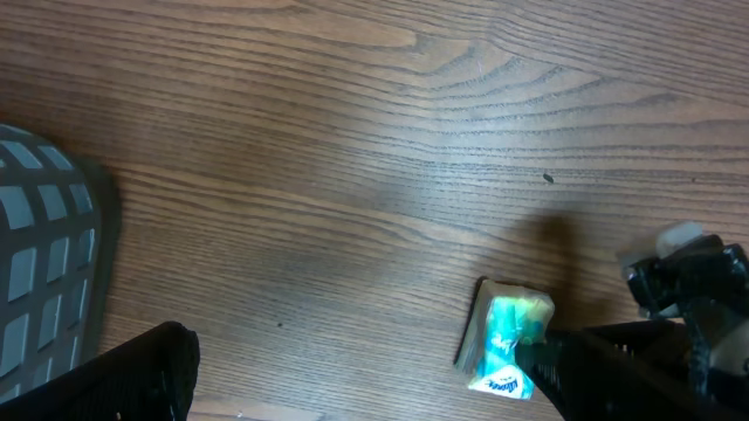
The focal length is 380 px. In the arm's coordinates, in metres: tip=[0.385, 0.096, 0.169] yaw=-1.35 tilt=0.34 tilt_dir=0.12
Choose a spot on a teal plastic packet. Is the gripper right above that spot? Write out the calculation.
Teal plastic packet: at (513, 309)
Spot straight below the gripper: (366, 229)
Error right in the picture ≈ 0.100 m
Error up in the picture ≈ -0.051 m
Picture right, in the arm's axes = (cos(yaw), sin(yaw)) = (cos(-1.35), sin(-1.35)) = (0.219, -0.976)
Picture up, in the arm's axes = (-sin(yaw), cos(yaw)) = (0.976, 0.219)
Move = error right × picture right + error up × picture up = 0.100 × (0.219, -0.976) + (-0.051) × (0.976, 0.219) = (-0.028, -0.109) m
New position = tip + move = (0.385, 0.096) + (-0.028, -0.109) = (0.357, -0.013) m
Distance to move = √((-0.028)² + (-0.109)²) = 0.113 m
Lined up (within 0.02 m)? 0.113 ≥ 0.02, so no
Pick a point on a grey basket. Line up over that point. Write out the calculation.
Grey basket: at (53, 284)
Spot straight below the gripper: (366, 229)
Error right in the picture ≈ -0.158 m
Error up in the picture ≈ -0.016 m
Picture right, in the arm's axes = (cos(yaw), sin(yaw)) = (cos(-1.35), sin(-1.35)) = (0.219, -0.976)
Picture up, in the arm's axes = (-sin(yaw), cos(yaw)) = (0.976, 0.219)
Move = error right × picture right + error up × picture up = -0.158 × (0.219, -0.976) + (-0.016) × (0.976, 0.219) = (-0.050, 0.151) m
New position = tip + move = (0.385, 0.096) + (-0.050, 0.151) = (0.335, 0.247) m
Distance to move = √((-0.050)² + 0.151²) = 0.159 m
Lined up before moving (within 0.02 m)? 0.159 ≥ 0.02, so no
